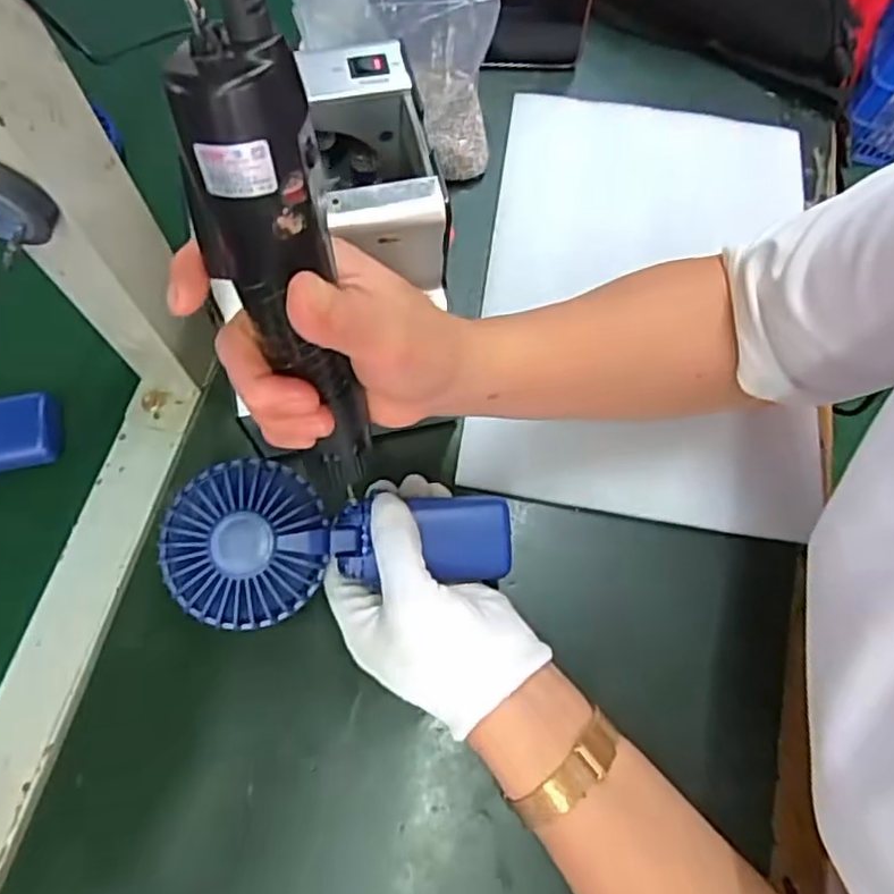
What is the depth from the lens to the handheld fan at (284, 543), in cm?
37.6
